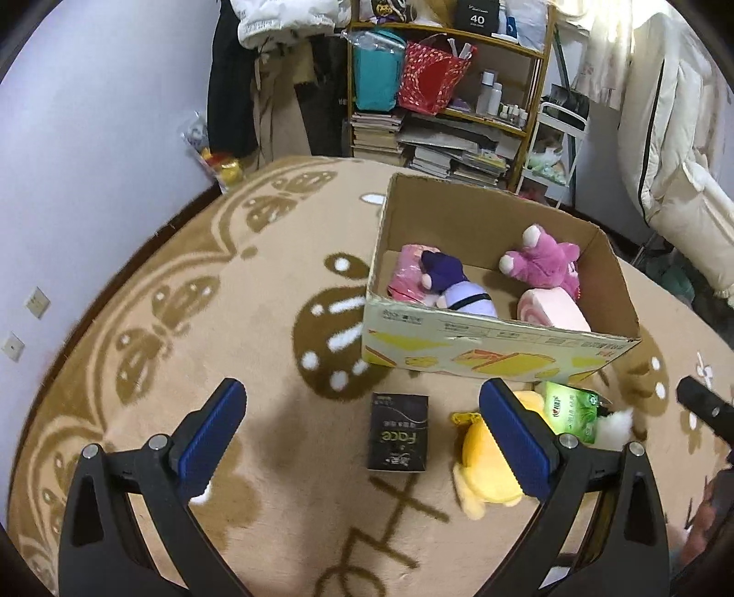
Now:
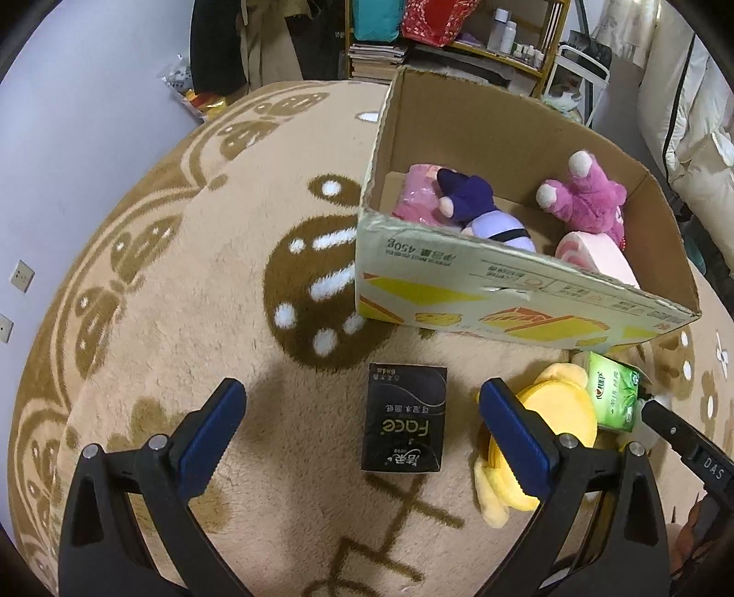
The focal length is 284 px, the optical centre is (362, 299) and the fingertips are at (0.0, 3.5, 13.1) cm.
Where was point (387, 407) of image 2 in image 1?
[384, 422]
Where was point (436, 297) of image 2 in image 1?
[419, 345]
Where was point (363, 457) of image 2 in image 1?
[367, 461]
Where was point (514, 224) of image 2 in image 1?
[477, 290]
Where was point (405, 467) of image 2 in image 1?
[399, 466]
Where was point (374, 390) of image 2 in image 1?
[375, 411]
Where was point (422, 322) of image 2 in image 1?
[410, 365]
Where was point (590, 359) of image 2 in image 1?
[546, 387]
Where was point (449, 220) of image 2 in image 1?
[429, 290]
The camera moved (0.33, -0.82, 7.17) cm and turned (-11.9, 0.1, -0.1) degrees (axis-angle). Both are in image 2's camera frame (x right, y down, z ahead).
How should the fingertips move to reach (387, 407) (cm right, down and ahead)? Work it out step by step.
Match in image 1: (384, 422)
Lens distortion: too large to triangulate
Estimated depth ≈ 15.0 cm
Right of the camera ≈ 1.3 cm
Down from the camera ≈ 6.0 cm
Offset = (right, down, depth) - fingertips = (1.3, 6.0, 15.0) - (0.0, 3.5, 13.1) = (1.3, 2.5, 1.9) cm
Between the fingers? no
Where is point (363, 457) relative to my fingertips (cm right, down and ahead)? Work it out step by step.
Match in image 1: (367, 461)
Lens distortion: too large to triangulate
Estimated depth ≈ 14.0 cm
Right of the camera ≈ 0.0 cm
Down from the camera ≈ 8.7 cm
Offset = (right, down, depth) - fingertips = (0.0, 8.7, 14.0) - (0.0, 3.5, 13.1) = (0.0, 5.2, 0.9) cm
Between the fingers? no
